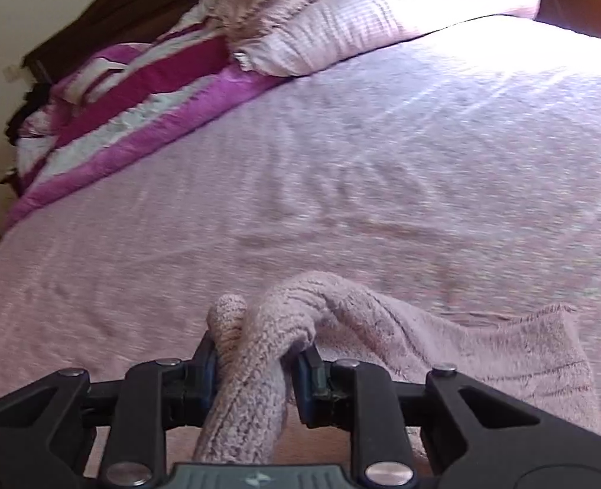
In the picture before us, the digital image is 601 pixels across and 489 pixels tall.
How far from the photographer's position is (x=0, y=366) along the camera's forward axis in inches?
22.79

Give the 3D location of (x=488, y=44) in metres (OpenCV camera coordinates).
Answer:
(0.460, -0.473, 0.926)

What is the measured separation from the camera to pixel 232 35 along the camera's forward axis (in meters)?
1.425

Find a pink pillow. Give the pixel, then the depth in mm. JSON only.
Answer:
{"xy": [379, 16], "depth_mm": 1138}

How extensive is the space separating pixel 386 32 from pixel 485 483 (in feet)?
4.247

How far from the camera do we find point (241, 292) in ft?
1.652

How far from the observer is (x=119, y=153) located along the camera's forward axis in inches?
49.01

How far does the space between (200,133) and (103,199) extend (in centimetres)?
31.4

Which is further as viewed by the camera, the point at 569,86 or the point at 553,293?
the point at 569,86

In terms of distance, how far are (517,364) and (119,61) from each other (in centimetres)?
192.4

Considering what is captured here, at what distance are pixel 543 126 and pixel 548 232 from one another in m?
0.248

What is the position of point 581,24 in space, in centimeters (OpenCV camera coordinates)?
(135.2, -101.6, 160.1)

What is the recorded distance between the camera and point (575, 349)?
284 mm

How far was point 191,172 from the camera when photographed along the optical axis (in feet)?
3.065

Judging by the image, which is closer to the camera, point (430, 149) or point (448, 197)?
point (448, 197)

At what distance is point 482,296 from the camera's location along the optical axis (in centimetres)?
37.0

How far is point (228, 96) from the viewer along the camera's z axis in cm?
117.9

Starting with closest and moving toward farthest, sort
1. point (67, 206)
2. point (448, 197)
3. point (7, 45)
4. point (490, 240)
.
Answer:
point (490, 240) → point (448, 197) → point (67, 206) → point (7, 45)

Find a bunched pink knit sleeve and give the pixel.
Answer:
[250,389]
